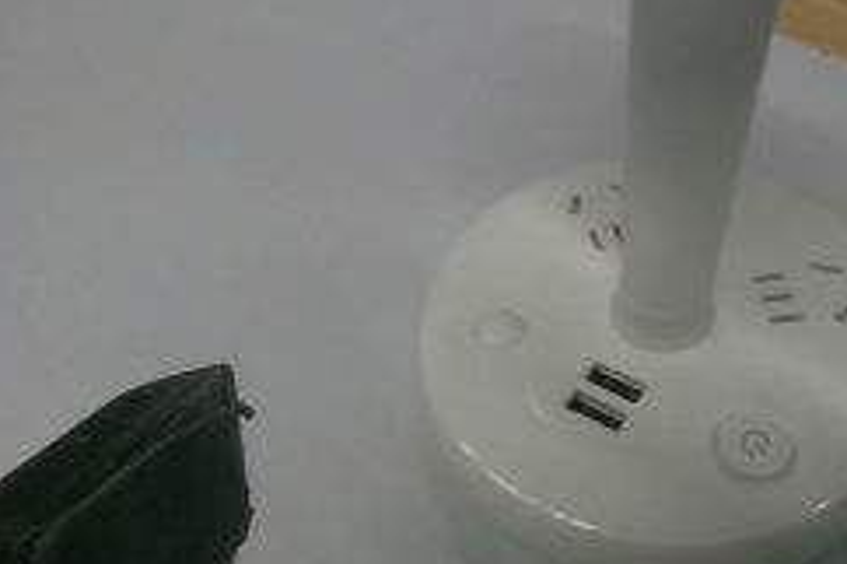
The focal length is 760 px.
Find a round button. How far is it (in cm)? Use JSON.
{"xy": [754, 446], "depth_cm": 15.7}
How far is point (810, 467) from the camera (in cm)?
15.4
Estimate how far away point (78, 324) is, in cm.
22.5
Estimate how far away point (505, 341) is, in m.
0.177
